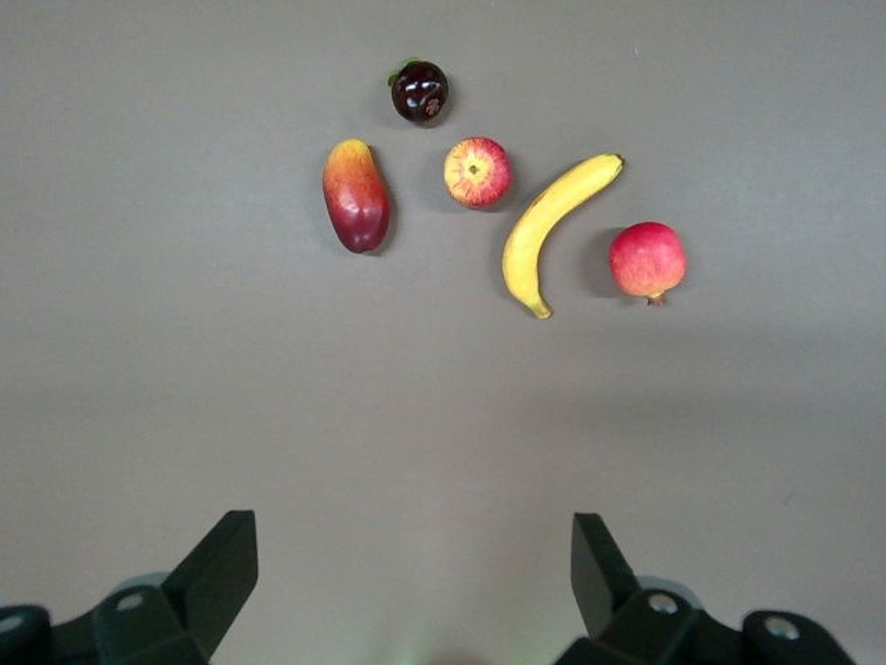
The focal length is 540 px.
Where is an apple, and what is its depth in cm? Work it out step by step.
Location: (475, 166)
Endpoints: (478, 137), (478, 207)
Span in pixels = 207 − 137 = 70 px
Actual span ≈ 6.9 cm
Distance from the camera = focal length × actual span / span in pixels = 540 × 6.9 / 70 = 53.2 cm
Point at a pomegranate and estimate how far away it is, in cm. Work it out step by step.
Location: (647, 259)
Endpoints: (616, 236), (677, 282)
Span in pixels = √((677 − 616)² + (282 − 236)²) = 76 px
Actual span ≈ 7.7 cm
Distance from the camera = focal length × actual span / span in pixels = 540 × 7.7 / 76 = 54.7 cm
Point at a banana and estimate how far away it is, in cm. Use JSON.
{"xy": [583, 180], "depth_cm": 56.3}
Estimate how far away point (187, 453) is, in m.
0.693
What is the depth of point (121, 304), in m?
0.669
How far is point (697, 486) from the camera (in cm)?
64.1
